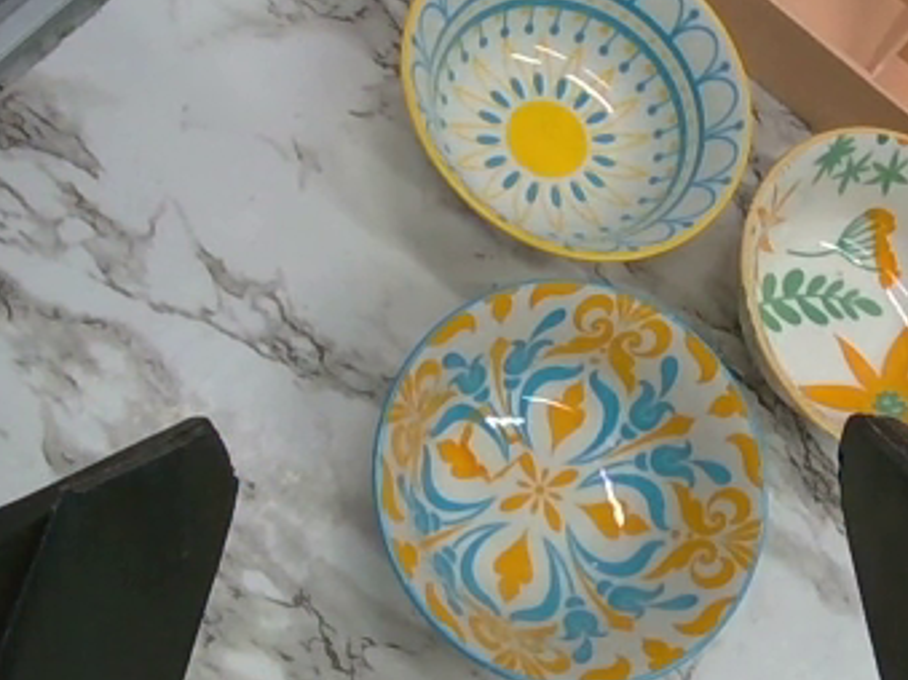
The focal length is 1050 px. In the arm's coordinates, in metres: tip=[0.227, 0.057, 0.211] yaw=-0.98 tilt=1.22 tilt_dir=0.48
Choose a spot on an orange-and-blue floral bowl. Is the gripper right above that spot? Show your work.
Orange-and-blue floral bowl: at (566, 448)
Spot straight below the gripper: (385, 550)
Gap right in the picture ≈ 0.065 m
Gap up in the picture ≈ 0.041 m
Picture right, in the arm's axes = (cos(yaw), sin(yaw)) = (cos(-0.98), sin(-0.98)) = (0.557, -0.830)
Picture up, in the arm's axes = (-sin(yaw), cos(yaw)) = (0.830, 0.557)
Move = gap right * picture right + gap up * picture up = 0.065 * (0.557, -0.830) + 0.041 * (0.830, 0.557) = (0.070, -0.031) m
Goal = tip + move = (0.227, 0.057) + (0.070, -0.031) = (0.297, 0.026) m
Distance to move = sqrt(0.070^2 + (-0.031)^2) = 0.077 m
Lined up (within 0.02 m)? 0.077 >= 0.02, so no
